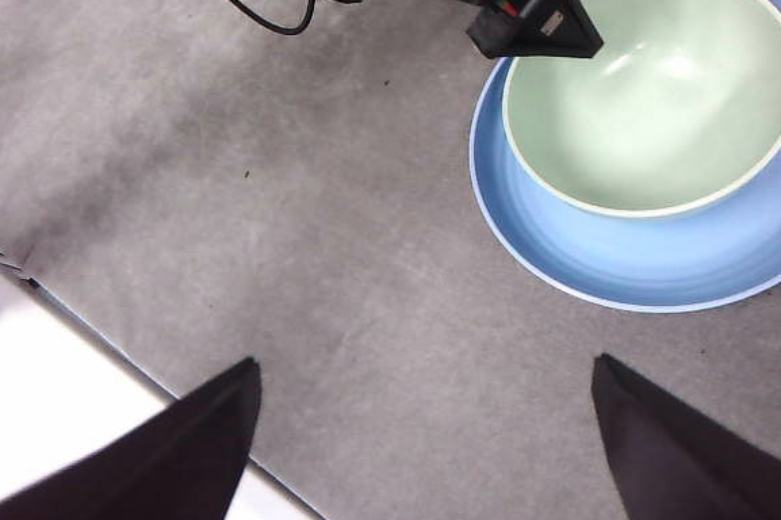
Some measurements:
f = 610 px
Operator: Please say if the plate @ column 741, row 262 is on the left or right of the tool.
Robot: right
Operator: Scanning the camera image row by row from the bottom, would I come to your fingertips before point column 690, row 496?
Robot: no
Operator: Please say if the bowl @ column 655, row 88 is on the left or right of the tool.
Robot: right
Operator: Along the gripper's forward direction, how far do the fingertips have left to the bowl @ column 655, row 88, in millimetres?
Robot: 259 millimetres
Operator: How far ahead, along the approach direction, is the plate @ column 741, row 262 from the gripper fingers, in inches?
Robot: 6.9 inches
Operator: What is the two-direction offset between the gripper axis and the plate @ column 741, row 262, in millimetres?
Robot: right 156 millimetres and down 54 millimetres
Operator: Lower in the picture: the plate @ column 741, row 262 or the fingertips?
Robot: the fingertips
